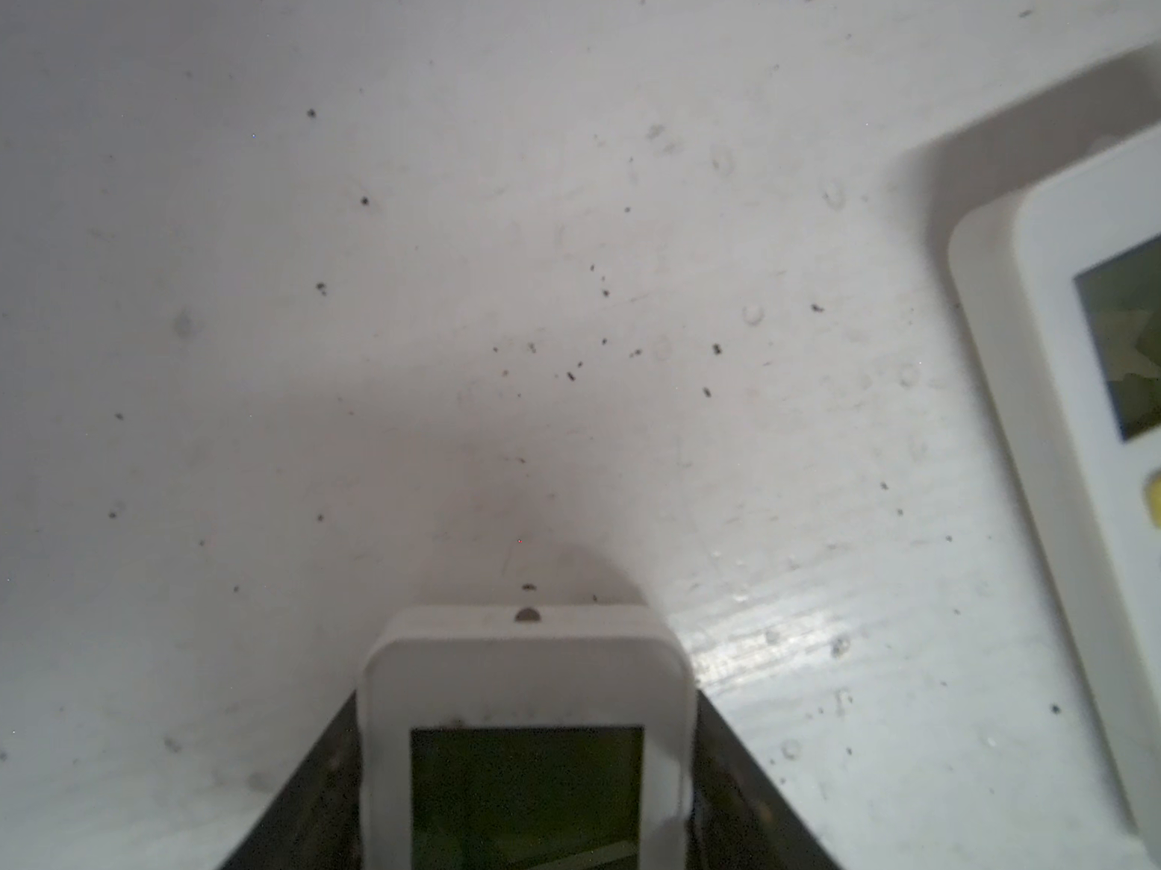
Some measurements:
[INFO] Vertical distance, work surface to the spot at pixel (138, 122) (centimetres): 0.0
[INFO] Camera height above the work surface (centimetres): 9.1
